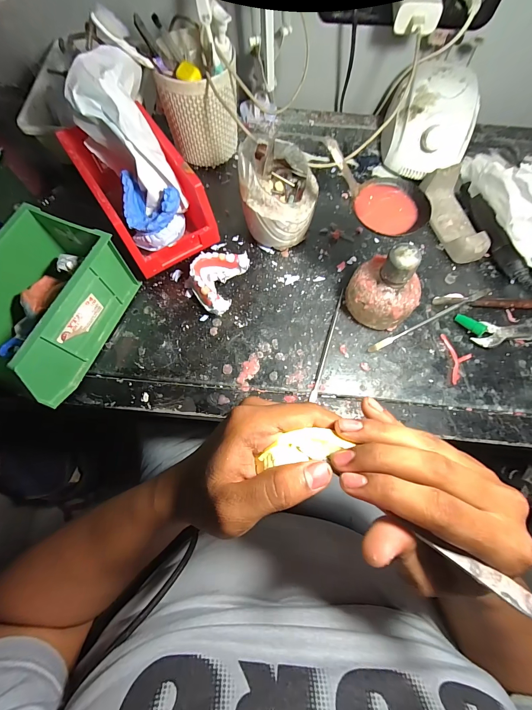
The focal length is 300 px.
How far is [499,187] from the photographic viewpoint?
0.336 meters

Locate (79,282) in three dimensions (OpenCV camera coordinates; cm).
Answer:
(-17.4, -6.7, 28.3)

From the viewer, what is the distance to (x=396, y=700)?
0.187 metres

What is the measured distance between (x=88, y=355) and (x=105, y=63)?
284 mm

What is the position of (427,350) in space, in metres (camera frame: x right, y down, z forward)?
(0.189, -0.005, 0.354)

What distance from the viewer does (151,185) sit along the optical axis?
0.325 meters

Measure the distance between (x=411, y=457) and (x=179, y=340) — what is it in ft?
0.879

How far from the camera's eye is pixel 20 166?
49.6 centimetres

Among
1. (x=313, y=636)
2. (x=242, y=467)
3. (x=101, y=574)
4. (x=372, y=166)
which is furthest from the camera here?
(x=372, y=166)

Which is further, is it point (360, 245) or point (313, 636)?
point (360, 245)

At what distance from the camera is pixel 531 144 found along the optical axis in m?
0.460

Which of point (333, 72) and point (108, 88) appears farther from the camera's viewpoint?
point (333, 72)

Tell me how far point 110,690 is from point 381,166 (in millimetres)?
607

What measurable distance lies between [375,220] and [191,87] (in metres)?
0.257

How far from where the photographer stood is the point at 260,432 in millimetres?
193

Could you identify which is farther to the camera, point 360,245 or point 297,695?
point 360,245

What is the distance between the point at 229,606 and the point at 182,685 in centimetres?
6.0

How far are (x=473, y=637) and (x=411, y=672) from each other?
4.52 inches

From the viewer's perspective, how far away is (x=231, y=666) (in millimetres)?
192

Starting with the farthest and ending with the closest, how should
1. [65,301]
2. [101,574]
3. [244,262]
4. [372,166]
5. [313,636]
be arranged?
[372,166]
[244,262]
[65,301]
[101,574]
[313,636]

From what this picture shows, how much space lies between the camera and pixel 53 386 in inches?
11.88

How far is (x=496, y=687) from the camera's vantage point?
0.693 feet

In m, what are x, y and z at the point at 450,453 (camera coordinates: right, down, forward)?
(0.111, 0.059, 0.182)
